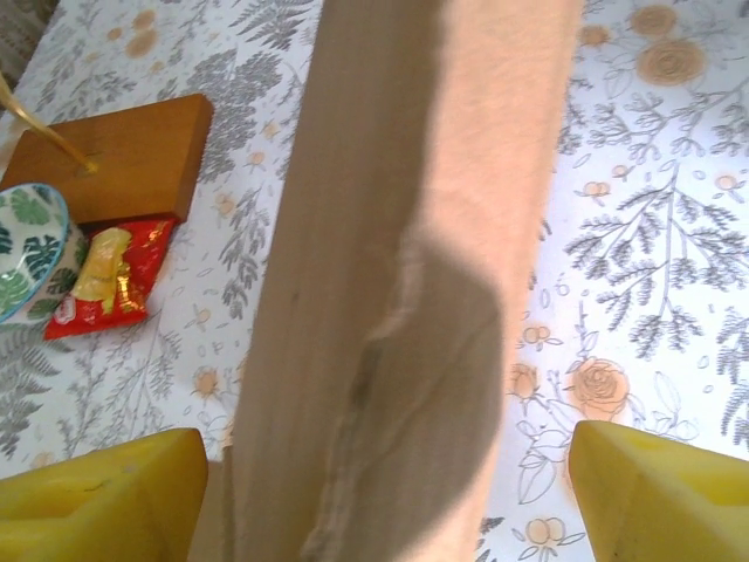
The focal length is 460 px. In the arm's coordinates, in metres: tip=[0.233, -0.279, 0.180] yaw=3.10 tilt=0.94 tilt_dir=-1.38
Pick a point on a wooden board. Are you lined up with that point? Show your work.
Wooden board: at (146, 149)
Going straight down, the gripper lands at: (481, 480)
Offset right in the image ~ -0.248 m
Offset up in the image ~ 0.262 m
Image right, in the arm's axes = (cos(yaw), sin(yaw)) = (cos(3.10), sin(3.10)) = (-0.999, 0.042)
Image up, in the arm's axes = (-sin(yaw), cos(yaw)) = (-0.042, -0.999)
Move = offset right * image right + offset up * image up = -0.248 * (-0.999, 0.042) + 0.262 * (-0.042, -0.999) = (0.237, -0.272) m
New position = tip + move = (0.233, -0.279) + (0.237, -0.272) = (0.470, -0.551) m
Length of the move = sqrt(0.237**2 + (-0.272)**2) = 0.361 m
Lined up (within 0.02 m)? 0.361 >= 0.02, so no
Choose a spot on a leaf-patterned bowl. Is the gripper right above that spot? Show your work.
Leaf-patterned bowl: at (42, 246)
Going straight down, the gripper lands at: (481, 480)
Offset right in the image ~ -0.340 m
Offset up in the image ~ 0.186 m
Image right, in the arm's axes = (cos(yaw), sin(yaw)) = (cos(3.10), sin(3.10)) = (-0.999, 0.042)
Image up, in the arm's axes = (-sin(yaw), cos(yaw)) = (-0.042, -0.999)
Move = offset right * image right + offset up * image up = -0.340 * (-0.999, 0.042) + 0.186 * (-0.042, -0.999) = (0.332, -0.200) m
New position = tip + move = (0.233, -0.279) + (0.332, -0.200) = (0.565, -0.479) m
Length of the move = sqrt(0.332**2 + (-0.200)**2) = 0.388 m
Lined up (within 0.02 m)? 0.388 >= 0.02, so no
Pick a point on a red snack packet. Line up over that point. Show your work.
Red snack packet: at (108, 297)
Going straight down, the gripper lands at: (481, 480)
Offset right in the image ~ -0.249 m
Offset up in the image ~ 0.125 m
Image right, in the arm's axes = (cos(yaw), sin(yaw)) = (cos(3.10), sin(3.10)) = (-0.999, 0.042)
Image up, in the arm's axes = (-sin(yaw), cos(yaw)) = (-0.042, -0.999)
Move = offset right * image right + offset up * image up = -0.249 * (-0.999, 0.042) + 0.125 * (-0.042, -0.999) = (0.244, -0.135) m
New position = tip + move = (0.233, -0.279) + (0.244, -0.135) = (0.477, -0.414) m
Length of the move = sqrt(0.244**2 + (-0.135)**2) = 0.279 m
Already lined up (within 0.02 m)? 0.279 >= 0.02, so no
